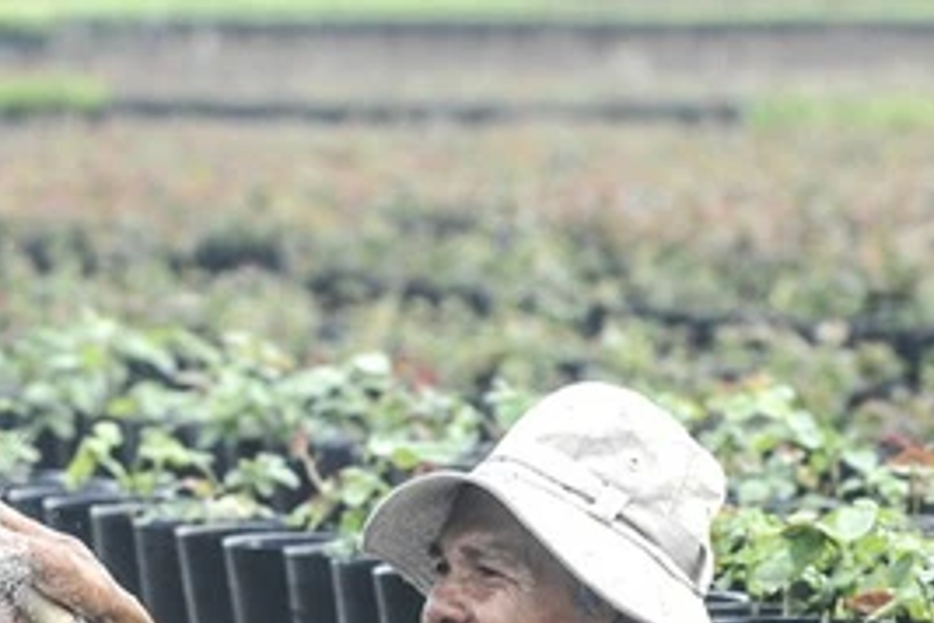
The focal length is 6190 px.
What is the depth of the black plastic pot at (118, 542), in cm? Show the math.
Edge pixels: (125, 500), (126, 590)
Physical size ≈ 16.5 cm
Size in pixels = √((126 - 125)² + (590 - 500)²) = 90 px
Distance from the camera = focal length × physical size / size in pixels = 6190 × 16.5 / 90 = 1134.8 cm
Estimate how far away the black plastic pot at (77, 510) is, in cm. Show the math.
Edge pixels: (96, 483), (67, 534)
Physical size ≈ 11.0 cm
Size in pixels = √((96 - 67)² + (534 - 483)²) = 59 px
Distance from the camera = focal length × physical size / size in pixels = 6190 × 11.0 / 59 = 1154.1 cm
